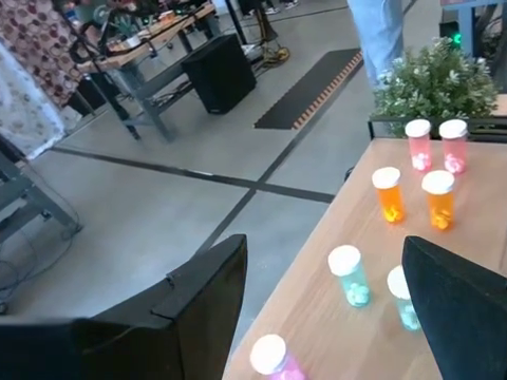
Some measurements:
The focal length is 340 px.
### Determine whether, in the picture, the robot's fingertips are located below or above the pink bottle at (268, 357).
Above.

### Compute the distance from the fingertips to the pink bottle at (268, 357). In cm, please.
About 17.0 centimetres.

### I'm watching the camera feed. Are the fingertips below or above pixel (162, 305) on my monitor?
Above.

